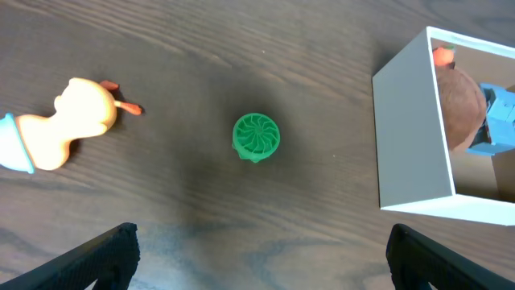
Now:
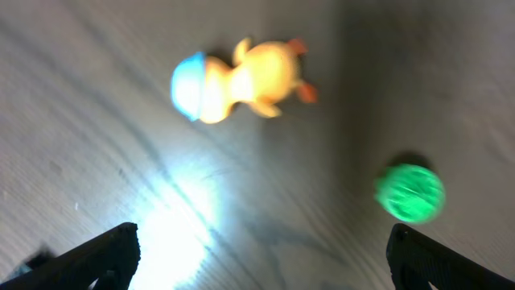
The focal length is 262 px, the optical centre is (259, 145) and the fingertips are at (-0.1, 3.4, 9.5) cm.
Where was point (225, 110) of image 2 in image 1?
[63, 151]
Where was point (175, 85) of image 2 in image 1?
out of view
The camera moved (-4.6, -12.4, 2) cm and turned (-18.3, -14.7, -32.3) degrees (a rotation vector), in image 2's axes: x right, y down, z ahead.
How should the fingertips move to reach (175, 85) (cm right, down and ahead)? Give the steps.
Same point in image 1: out of view, so can't triangulate
Depth: about 21.1 cm
Right of the camera = (x - centre x) * depth / focal length = (175 - 259) * 21.1 / 262 = -6.8 cm
Down from the camera = (y - centre y) * depth / focal length = (85 - 145) * 21.1 / 262 = -4.8 cm
Offset = (right, down, depth) - fingertips = (-6.8, -4.8, 21.1) - (-0.1, 3.4, 9.5) = (-6.7, -8.2, 11.6) cm
Would closing now pinch that exact spot? no
